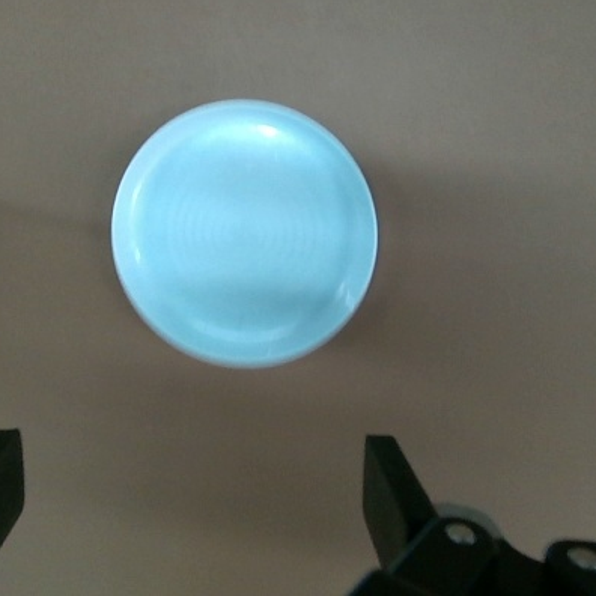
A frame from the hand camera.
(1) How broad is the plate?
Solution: Close to 184 mm.
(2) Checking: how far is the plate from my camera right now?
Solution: Its depth is about 414 mm.
